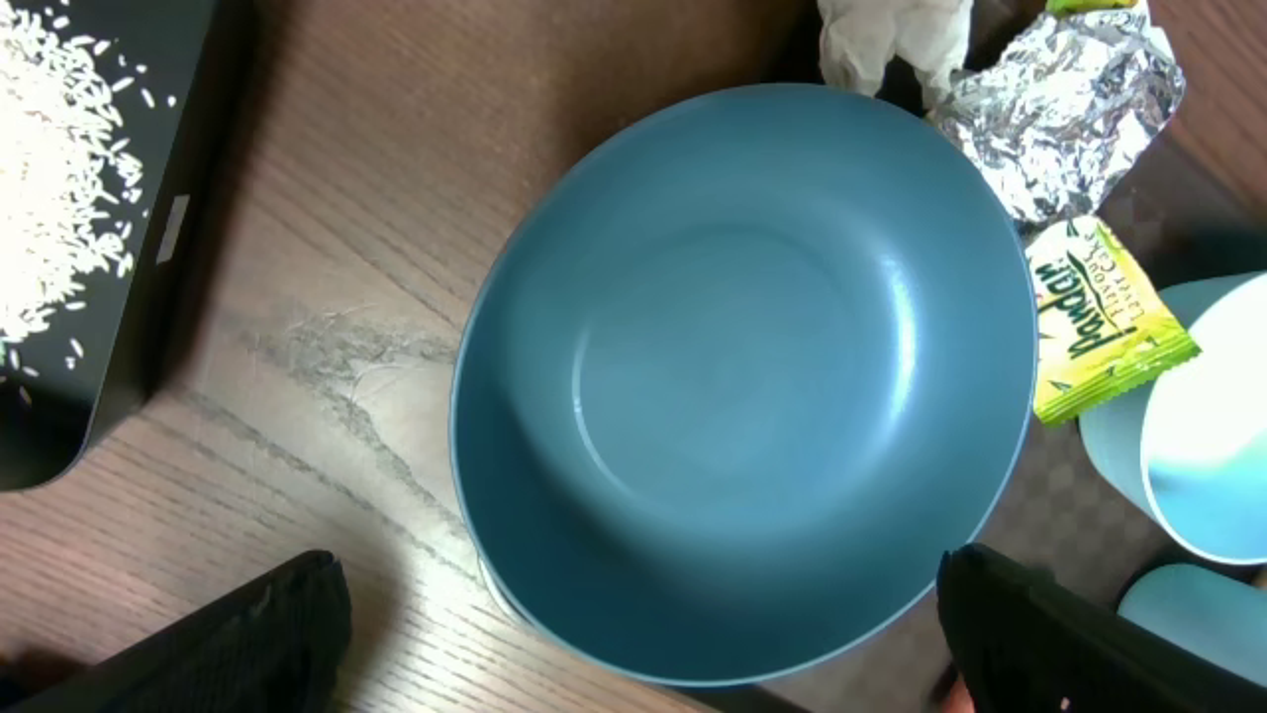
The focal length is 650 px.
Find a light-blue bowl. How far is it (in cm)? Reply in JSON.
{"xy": [745, 383], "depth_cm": 25.7}
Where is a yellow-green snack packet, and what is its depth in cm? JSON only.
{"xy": [1115, 337], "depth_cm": 23.1}
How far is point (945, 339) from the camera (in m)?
0.24
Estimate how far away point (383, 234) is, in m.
0.23
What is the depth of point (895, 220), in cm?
22.5
